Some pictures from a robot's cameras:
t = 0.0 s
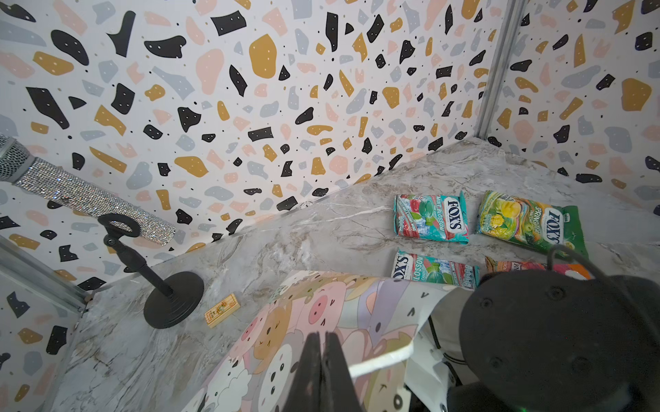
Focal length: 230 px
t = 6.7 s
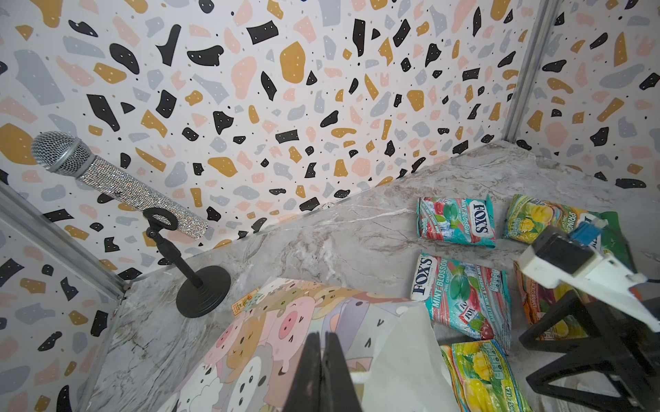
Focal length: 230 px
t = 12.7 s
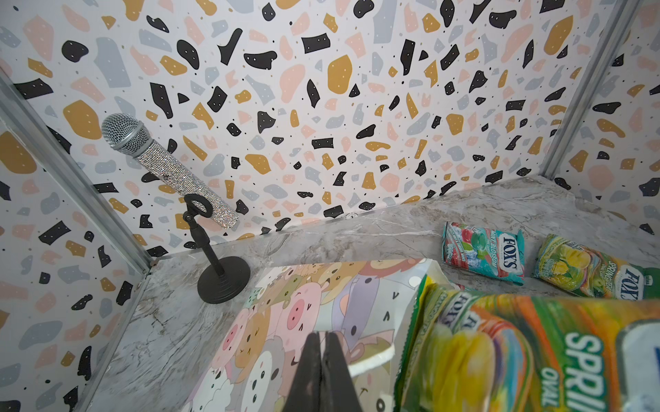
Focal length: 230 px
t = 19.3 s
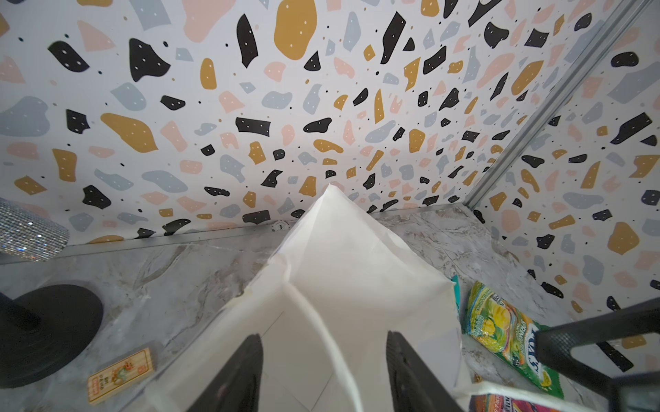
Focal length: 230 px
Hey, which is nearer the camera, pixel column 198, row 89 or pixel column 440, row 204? Pixel column 198, row 89 is the nearer one.
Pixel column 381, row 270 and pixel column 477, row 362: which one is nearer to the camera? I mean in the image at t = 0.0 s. Pixel column 477, row 362 is closer.
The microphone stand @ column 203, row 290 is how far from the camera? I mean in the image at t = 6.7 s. 0.492 m or so.
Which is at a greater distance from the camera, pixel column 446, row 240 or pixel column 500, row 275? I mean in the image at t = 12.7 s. Pixel column 446, row 240 is the more distant one.
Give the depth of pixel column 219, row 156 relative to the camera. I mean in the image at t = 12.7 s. It's about 0.521 m away.
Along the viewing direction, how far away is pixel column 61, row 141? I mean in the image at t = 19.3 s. Estimated at 0.291 m.
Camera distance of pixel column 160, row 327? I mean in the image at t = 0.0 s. 0.436 m.
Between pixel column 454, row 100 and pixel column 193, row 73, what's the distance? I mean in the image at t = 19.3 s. Best guess: 0.461 m.
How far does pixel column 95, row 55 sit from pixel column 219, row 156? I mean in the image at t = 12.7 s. 0.235 m
